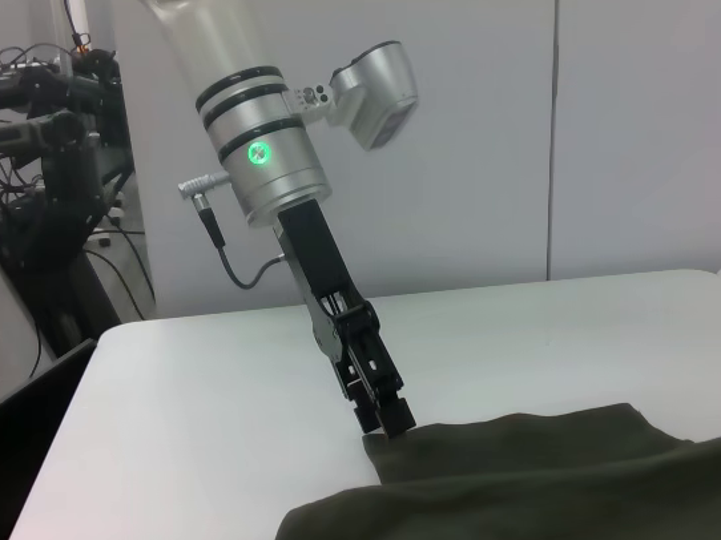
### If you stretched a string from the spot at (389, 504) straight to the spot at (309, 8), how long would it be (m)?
0.460

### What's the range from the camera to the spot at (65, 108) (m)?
1.432

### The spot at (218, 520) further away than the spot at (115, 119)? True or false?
false

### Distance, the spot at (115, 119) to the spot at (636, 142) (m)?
1.105

